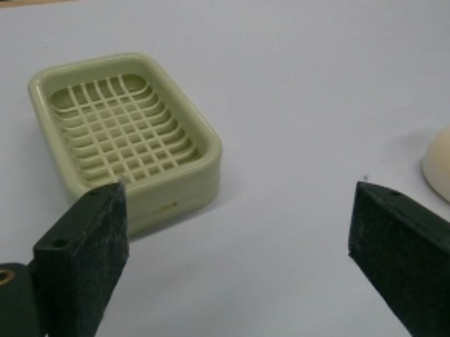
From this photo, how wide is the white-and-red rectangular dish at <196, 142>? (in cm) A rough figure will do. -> No white-and-red rectangular dish visible.
From the camera, how far is the soap dish at <122, 139>? (in cm) A rough figure will do. -> About 20 centimeters.
